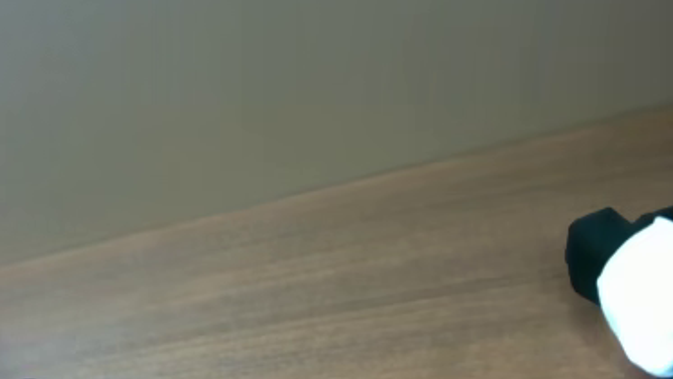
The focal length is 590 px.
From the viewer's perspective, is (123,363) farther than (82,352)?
No

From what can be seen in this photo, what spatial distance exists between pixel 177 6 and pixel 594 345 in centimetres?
46.6

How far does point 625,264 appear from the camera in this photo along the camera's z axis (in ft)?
1.077

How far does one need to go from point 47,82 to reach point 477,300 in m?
0.498

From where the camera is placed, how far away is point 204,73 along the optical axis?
599mm

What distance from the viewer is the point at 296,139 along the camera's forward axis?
62.6cm

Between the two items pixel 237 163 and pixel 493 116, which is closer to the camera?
pixel 493 116

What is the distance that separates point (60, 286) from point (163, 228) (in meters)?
0.128

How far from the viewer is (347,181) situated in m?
0.644

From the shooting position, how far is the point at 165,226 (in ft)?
2.283

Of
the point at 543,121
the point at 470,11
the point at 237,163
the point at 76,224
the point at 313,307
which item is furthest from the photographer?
the point at 76,224

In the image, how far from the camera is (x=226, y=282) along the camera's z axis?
531mm

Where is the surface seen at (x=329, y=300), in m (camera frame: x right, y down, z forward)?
(-0.006, 0.087, 0.457)

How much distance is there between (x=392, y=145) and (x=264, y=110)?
0.455ft

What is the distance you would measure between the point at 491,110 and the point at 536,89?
47 millimetres

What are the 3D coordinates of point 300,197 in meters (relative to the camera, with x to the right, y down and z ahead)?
(-0.040, 0.009, 0.649)

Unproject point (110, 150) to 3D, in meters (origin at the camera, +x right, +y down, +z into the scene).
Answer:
(-0.254, -0.044, 0.655)

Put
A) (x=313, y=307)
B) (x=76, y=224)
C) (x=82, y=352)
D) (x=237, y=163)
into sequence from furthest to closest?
1. (x=76, y=224)
2. (x=237, y=163)
3. (x=82, y=352)
4. (x=313, y=307)

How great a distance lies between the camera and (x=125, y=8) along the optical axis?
0.573 metres

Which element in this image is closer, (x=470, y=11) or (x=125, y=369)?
(x=125, y=369)

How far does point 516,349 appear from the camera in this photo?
1.151ft

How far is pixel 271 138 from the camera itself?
24.73 inches

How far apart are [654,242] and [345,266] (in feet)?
0.786
